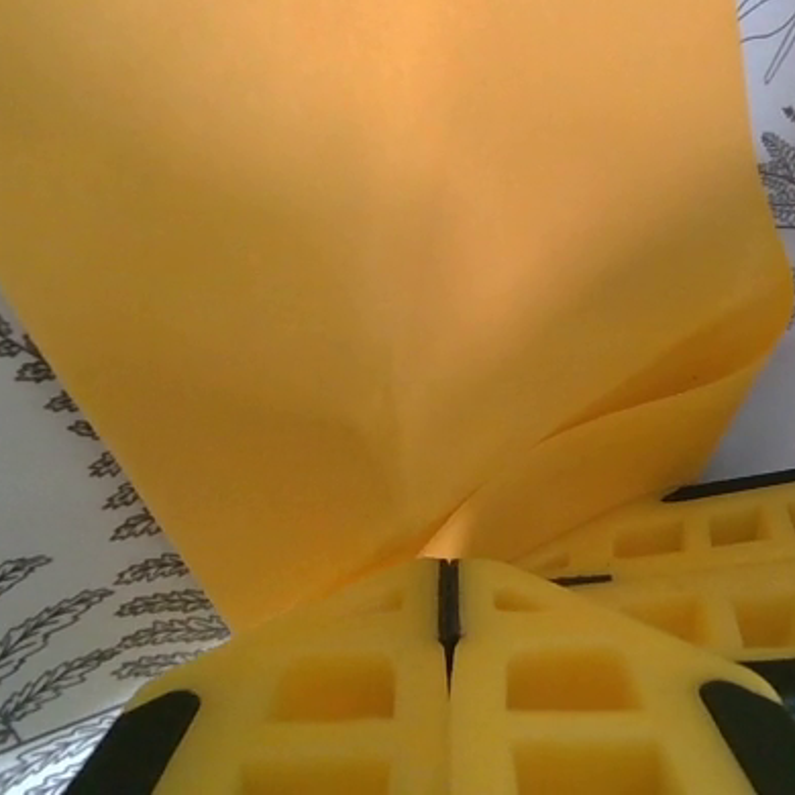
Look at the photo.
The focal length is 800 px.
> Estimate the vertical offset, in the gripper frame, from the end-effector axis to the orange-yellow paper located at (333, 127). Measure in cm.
5.3 centimeters up
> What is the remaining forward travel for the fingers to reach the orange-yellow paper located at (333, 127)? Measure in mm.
12 millimeters
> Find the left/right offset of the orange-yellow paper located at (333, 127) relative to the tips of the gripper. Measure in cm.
1.2 centimeters left
